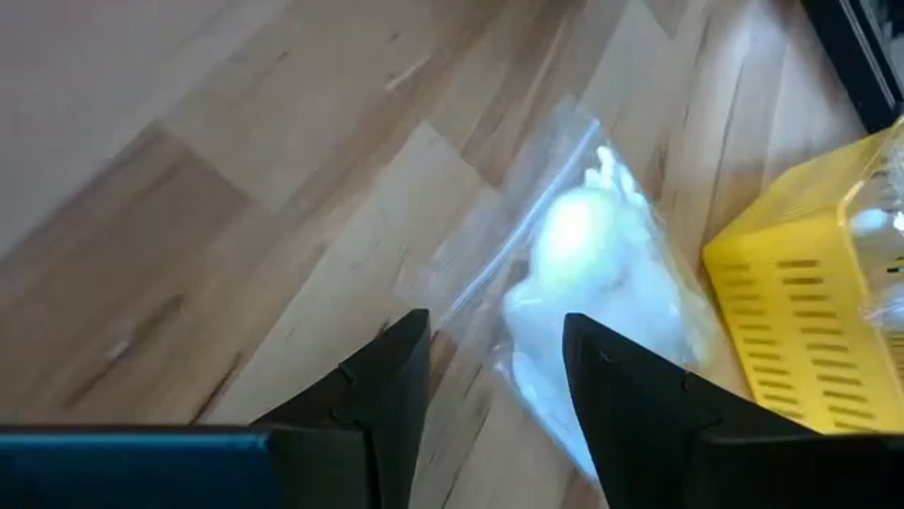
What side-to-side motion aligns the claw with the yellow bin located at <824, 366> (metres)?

right by 0.134

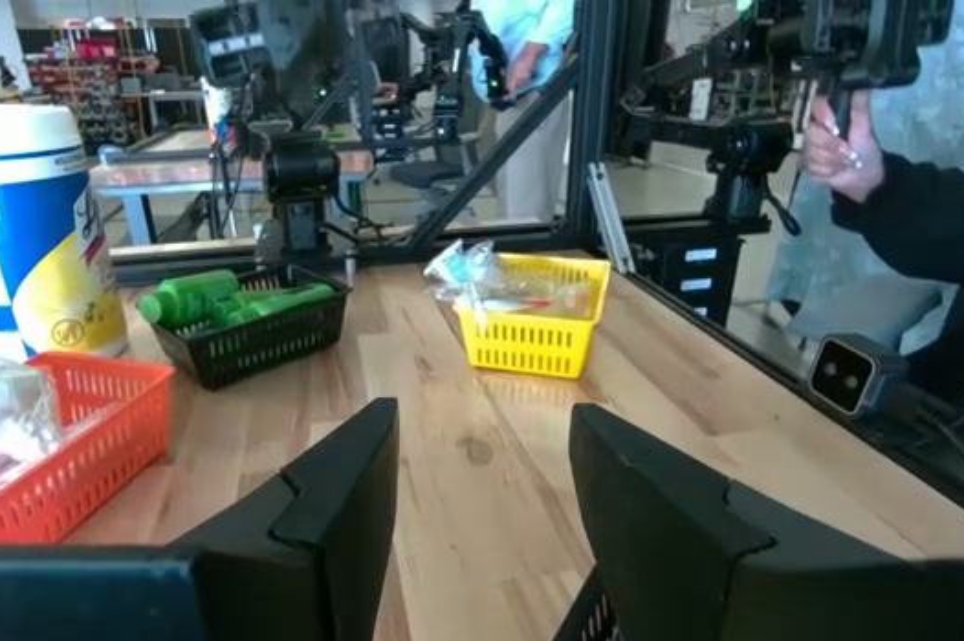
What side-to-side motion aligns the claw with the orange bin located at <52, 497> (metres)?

left by 0.212

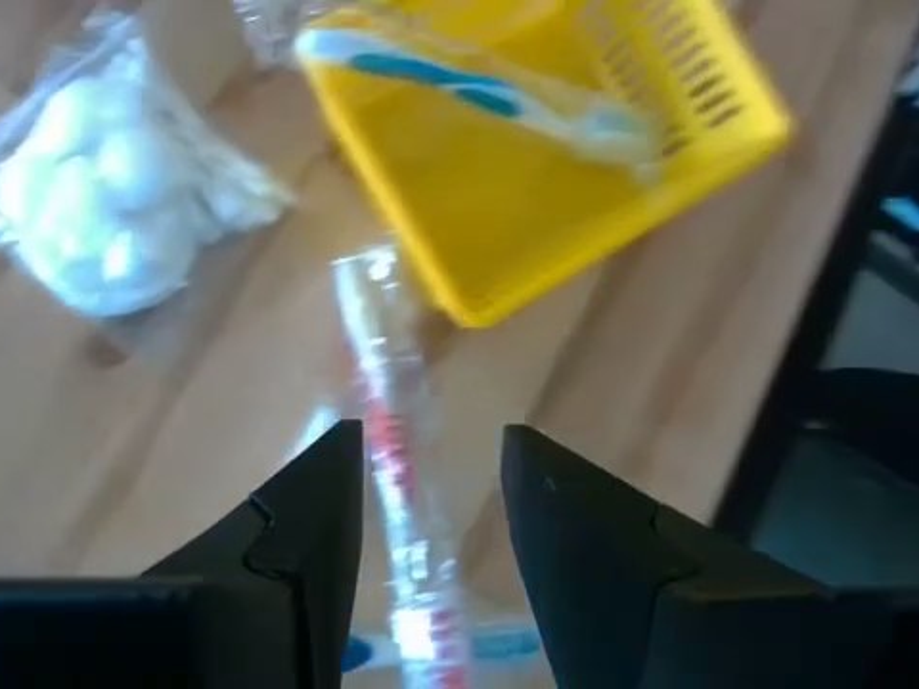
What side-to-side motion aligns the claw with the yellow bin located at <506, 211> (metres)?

right by 0.045

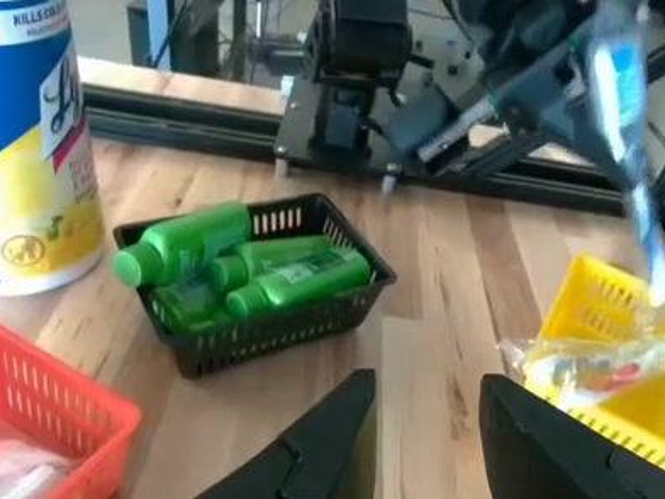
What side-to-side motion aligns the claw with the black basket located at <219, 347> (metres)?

left by 0.107

